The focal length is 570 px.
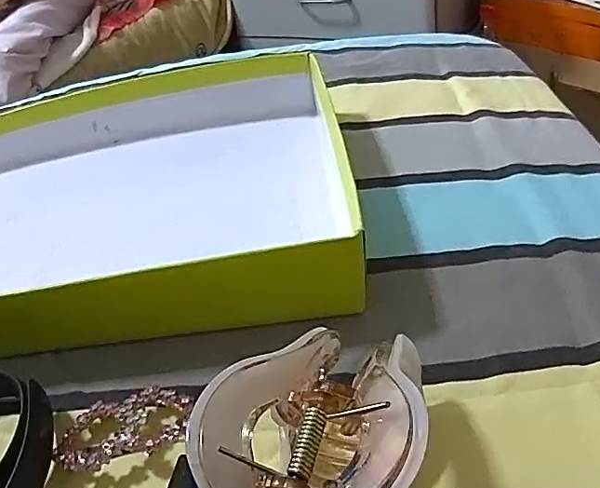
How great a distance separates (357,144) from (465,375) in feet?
0.455

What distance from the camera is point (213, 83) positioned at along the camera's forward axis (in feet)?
0.942

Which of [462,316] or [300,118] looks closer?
[462,316]

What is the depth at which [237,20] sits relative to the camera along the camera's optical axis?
3.423 ft

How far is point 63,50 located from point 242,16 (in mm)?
367

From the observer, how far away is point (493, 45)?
359mm

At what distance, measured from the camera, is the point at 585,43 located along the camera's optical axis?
987mm

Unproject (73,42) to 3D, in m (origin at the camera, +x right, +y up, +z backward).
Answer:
(-0.350, 0.328, -0.818)

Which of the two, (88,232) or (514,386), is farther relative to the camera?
(88,232)

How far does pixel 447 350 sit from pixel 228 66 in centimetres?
18.5

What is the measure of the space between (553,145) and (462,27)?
0.939 meters

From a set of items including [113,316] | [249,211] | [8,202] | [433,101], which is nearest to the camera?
[113,316]

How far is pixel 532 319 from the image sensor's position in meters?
0.177

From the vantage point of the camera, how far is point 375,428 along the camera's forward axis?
10.3 cm

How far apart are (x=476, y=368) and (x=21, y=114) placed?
0.262m

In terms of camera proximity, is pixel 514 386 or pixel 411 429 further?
pixel 514 386

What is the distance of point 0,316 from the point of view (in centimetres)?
17.5

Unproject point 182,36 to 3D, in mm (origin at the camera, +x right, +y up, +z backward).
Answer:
(-203, 375, -966)

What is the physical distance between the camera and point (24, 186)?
27.7 cm

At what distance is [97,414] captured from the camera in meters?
0.161

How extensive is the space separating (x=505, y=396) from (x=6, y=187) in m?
0.262

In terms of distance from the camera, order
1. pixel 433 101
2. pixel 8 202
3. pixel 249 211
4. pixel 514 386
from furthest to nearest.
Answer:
pixel 433 101 > pixel 8 202 > pixel 249 211 > pixel 514 386

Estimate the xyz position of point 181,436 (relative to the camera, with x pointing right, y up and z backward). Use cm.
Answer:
(-3.4, -5.4, -15.5)
